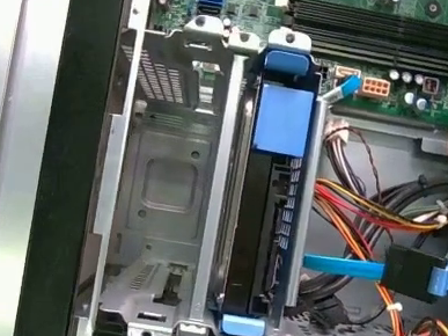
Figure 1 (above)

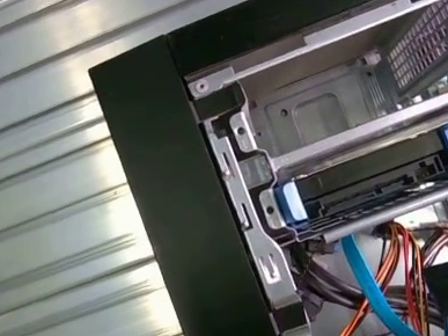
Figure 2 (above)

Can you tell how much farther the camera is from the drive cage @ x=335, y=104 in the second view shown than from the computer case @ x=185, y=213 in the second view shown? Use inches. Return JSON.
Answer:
{"value_in": 6.6}
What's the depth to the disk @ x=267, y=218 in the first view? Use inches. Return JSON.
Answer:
{"value_in": 7.3}
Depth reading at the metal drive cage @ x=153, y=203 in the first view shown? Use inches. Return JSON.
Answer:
{"value_in": 13.0}
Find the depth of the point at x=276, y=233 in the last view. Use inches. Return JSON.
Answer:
{"value_in": 7.8}
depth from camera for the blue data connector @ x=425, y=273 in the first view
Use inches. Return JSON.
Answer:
{"value_in": 5.2}
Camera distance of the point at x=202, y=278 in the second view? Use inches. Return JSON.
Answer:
{"value_in": 7.2}
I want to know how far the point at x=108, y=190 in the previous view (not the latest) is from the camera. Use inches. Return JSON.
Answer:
{"value_in": 6.6}
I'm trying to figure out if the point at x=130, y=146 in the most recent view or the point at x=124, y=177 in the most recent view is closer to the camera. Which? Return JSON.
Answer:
{"value": "point at x=130, y=146 in the most recent view"}
